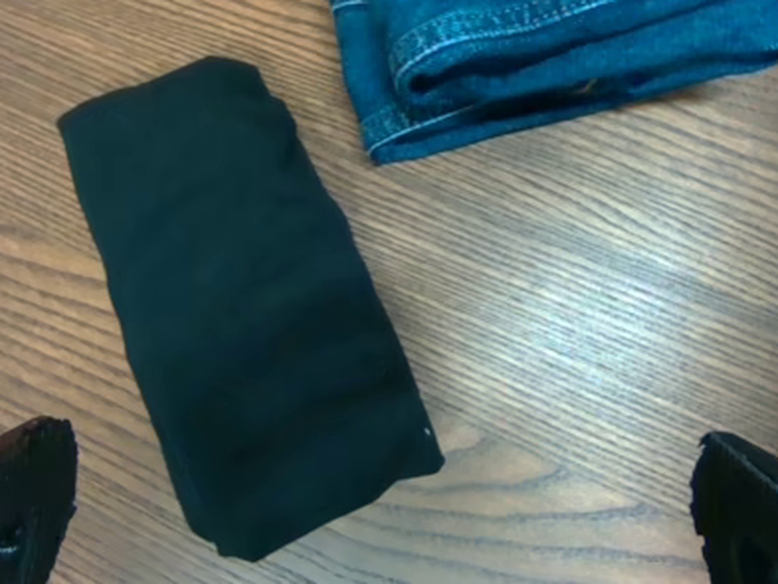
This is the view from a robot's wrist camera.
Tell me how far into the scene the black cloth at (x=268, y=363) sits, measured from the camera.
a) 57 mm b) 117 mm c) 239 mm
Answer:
c)
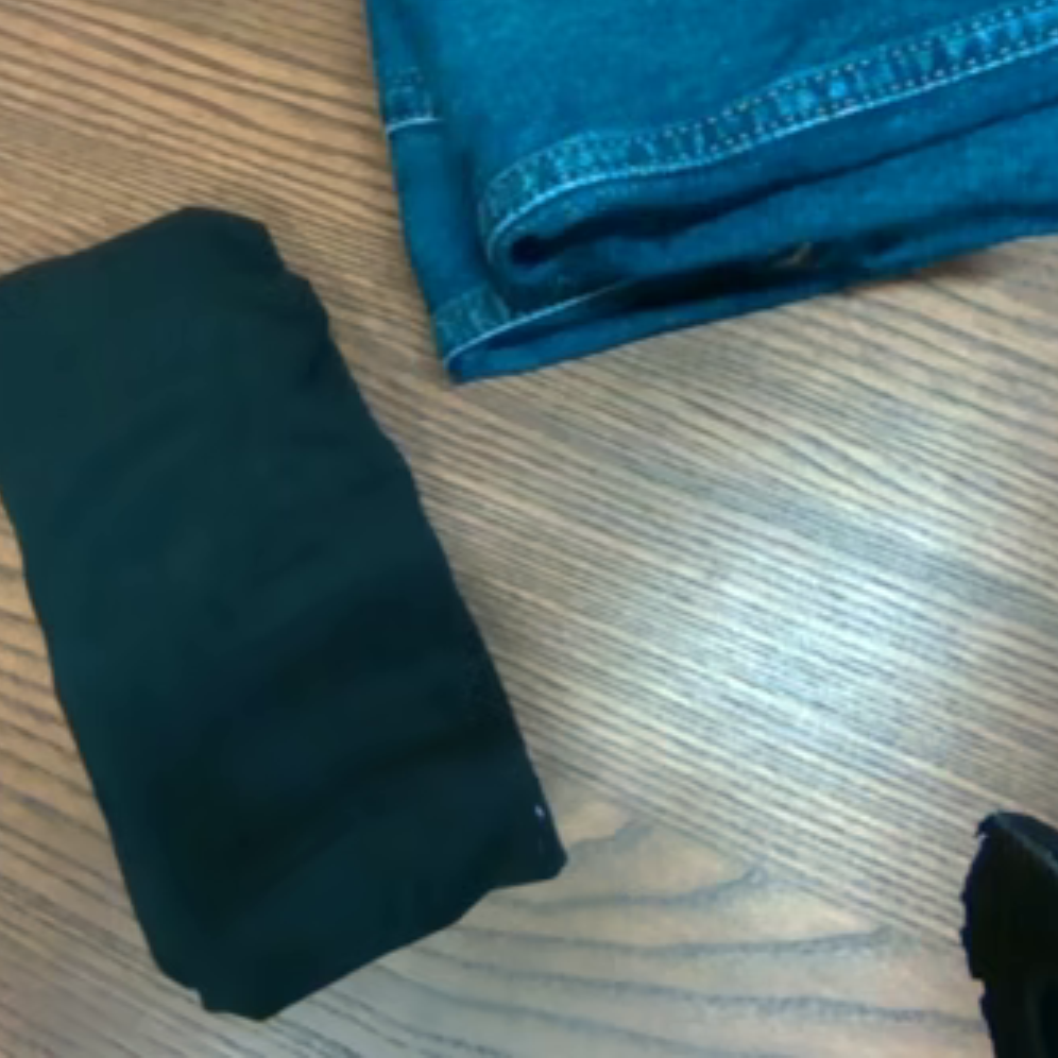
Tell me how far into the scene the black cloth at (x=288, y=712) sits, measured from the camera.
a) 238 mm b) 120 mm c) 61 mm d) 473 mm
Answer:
a)
